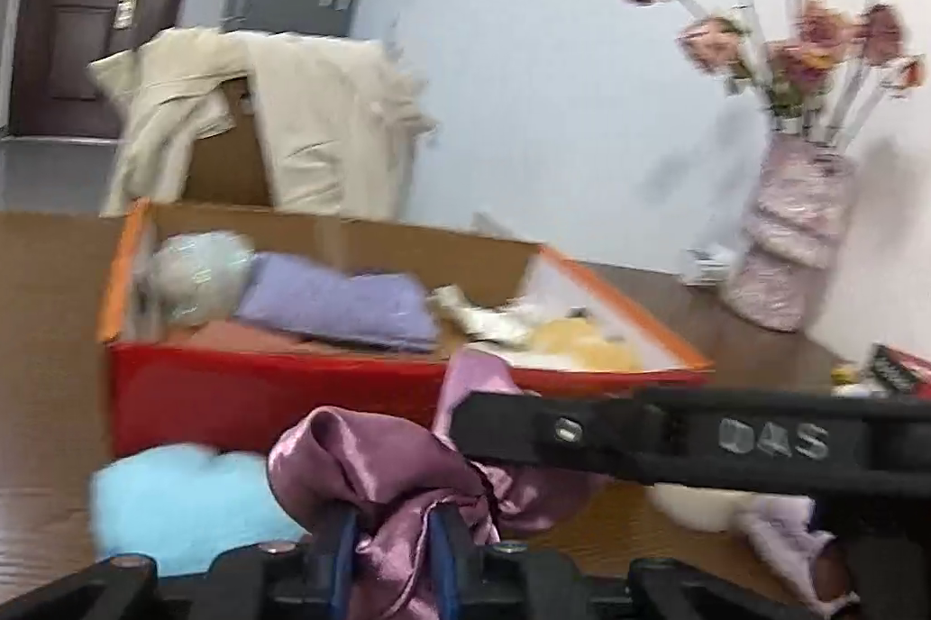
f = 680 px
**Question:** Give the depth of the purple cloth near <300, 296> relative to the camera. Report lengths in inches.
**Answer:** 17.0 in

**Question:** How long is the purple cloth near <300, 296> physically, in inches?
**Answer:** 5.2 in

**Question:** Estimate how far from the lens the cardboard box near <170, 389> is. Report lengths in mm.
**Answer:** 273 mm

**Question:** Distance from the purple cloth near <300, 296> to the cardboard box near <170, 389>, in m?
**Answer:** 0.171 m

